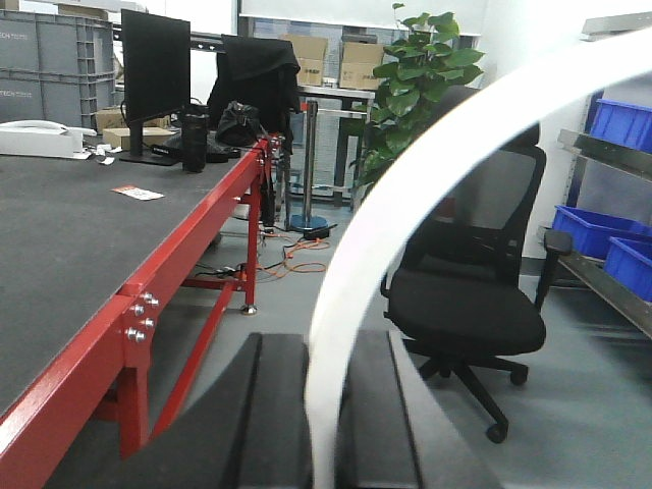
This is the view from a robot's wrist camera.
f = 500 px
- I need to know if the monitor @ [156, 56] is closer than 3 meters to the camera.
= Yes.
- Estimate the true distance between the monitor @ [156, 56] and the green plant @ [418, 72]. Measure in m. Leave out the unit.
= 1.92
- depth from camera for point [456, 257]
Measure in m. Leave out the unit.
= 1.97
